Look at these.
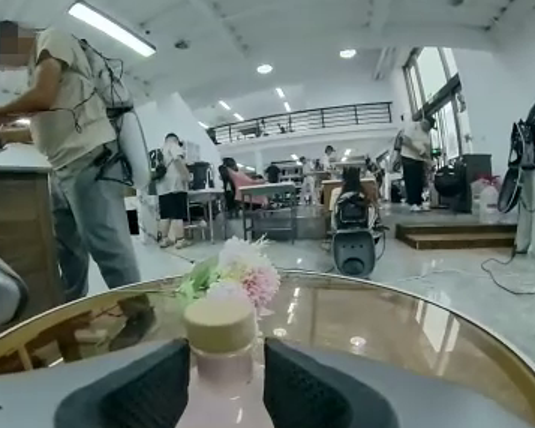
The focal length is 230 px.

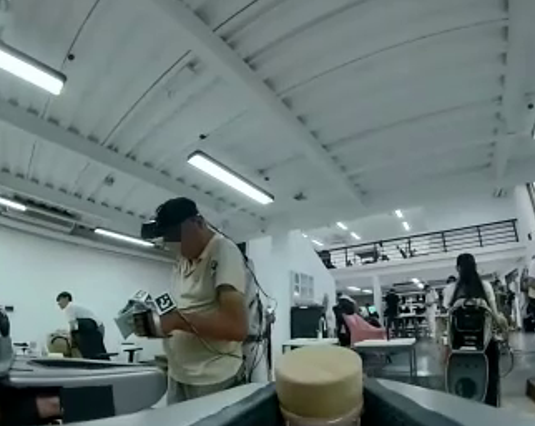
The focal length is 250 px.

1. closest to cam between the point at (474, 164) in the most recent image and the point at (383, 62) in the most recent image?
point at (383, 62) in the most recent image
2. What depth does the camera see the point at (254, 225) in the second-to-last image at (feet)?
10.4
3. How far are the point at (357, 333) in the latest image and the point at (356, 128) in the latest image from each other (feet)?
9.2
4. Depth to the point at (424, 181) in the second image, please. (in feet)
9.7
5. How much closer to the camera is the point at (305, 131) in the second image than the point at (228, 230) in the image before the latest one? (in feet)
3.4
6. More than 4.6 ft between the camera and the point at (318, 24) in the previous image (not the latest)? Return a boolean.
True
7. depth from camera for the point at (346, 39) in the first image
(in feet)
9.0
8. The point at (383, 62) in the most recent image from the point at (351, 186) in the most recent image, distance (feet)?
5.6
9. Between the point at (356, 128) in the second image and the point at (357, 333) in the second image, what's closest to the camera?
point at (356, 128) in the second image
